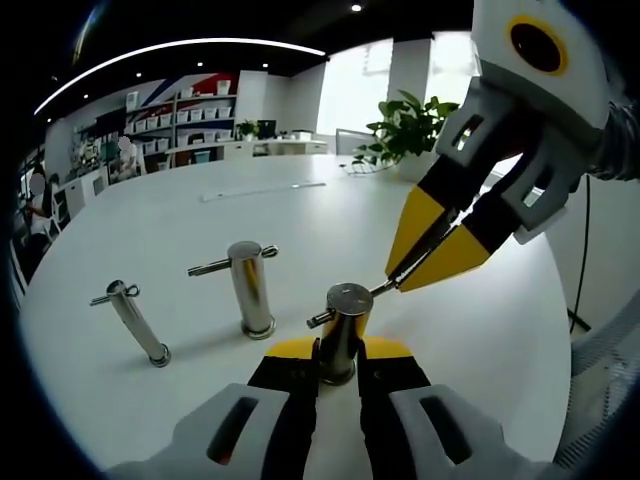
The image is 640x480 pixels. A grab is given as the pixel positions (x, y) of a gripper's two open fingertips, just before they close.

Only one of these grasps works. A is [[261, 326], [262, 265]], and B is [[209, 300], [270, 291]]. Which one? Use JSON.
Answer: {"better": "A", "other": "too_narrow"}

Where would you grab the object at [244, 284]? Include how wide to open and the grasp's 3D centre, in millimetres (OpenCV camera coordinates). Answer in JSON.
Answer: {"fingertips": [[209, 278], [292, 318]], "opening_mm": 66, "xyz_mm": [-52, 31, 115]}

